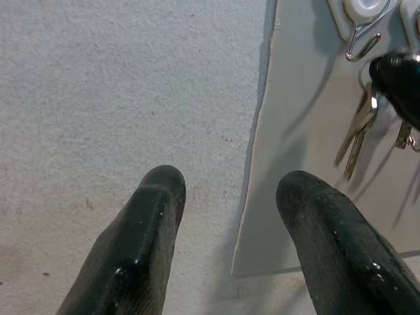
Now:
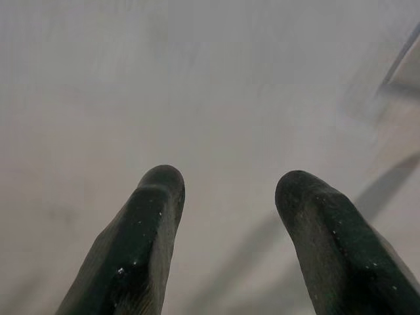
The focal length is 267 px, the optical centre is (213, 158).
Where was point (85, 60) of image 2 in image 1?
out of view
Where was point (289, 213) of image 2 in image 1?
on the gripper
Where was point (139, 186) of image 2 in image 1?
on the gripper
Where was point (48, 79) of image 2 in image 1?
out of view
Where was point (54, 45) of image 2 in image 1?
out of view
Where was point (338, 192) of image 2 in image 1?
on the gripper
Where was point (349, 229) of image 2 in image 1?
on the gripper
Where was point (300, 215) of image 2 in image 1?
on the gripper
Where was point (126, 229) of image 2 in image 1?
on the gripper
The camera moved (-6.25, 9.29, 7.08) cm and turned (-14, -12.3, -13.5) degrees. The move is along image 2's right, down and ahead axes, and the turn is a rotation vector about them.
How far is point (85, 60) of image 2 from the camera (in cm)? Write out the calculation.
Same point in image 1: out of view, so can't triangulate
Depth by eye ≈ 14.5 cm
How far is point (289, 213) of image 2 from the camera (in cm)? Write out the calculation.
Same point in image 1: it moves with the camera, so can't triangulate
Depth by eye ≈ 9.4 cm
